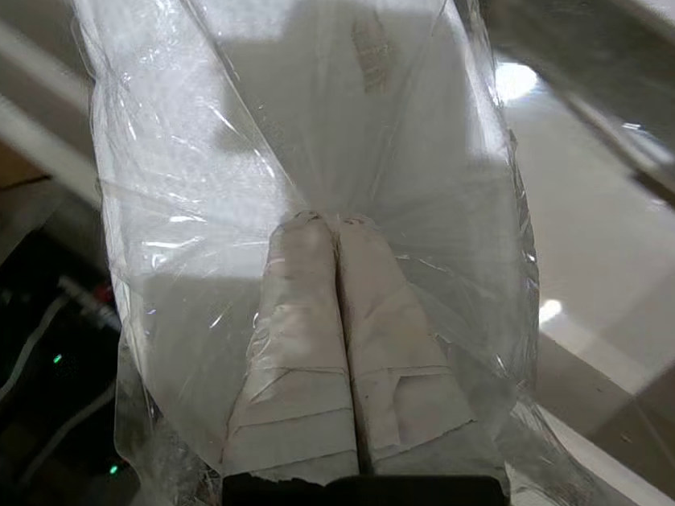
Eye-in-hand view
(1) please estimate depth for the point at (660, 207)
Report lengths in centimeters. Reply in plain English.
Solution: The image puts the point at (660, 207) at a depth of 40.0 cm.
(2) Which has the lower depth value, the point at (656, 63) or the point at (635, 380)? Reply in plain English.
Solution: The point at (656, 63) and the point at (635, 380) differ in depth, and the closer of them is the point at (656, 63).
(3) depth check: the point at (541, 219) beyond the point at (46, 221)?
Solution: Nope
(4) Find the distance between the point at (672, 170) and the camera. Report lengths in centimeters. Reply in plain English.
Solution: The estimated depth of the point at (672, 170) from the camera is 39.1 cm.
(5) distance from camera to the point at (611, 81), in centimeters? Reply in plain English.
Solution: The z-distance from the camera to the point at (611, 81) is 37.1 cm.
